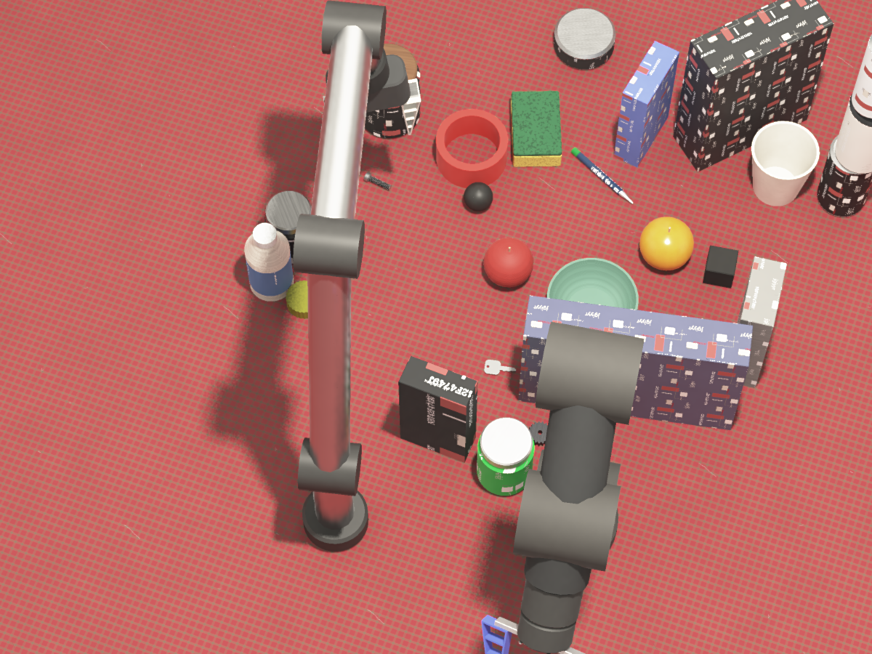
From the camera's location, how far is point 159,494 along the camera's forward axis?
285.3cm

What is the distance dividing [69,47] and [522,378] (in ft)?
2.723

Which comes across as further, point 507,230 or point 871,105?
point 507,230

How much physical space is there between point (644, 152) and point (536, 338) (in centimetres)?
44.0

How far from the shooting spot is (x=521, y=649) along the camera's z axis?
276.2 cm

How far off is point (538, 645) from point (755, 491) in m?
0.574

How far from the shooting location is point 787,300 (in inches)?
117.11

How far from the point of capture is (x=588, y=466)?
2.299m

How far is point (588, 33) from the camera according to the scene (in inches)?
122.81

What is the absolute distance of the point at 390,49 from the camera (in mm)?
3010

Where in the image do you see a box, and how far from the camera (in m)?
(761, 310), 2.766 m

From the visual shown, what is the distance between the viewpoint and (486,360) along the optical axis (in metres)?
2.932

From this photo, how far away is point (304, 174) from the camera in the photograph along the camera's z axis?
306.1 centimetres

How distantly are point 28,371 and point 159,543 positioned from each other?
0.300 m

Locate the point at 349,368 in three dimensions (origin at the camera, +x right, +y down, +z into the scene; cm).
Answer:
(-9.8, 4.7, 253.3)

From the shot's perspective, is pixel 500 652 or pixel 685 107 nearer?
pixel 500 652

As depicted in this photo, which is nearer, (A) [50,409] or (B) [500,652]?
(B) [500,652]

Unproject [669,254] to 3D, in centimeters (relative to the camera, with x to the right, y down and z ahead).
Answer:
(30.5, -9.5, 294.4)

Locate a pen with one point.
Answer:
(599, 174)
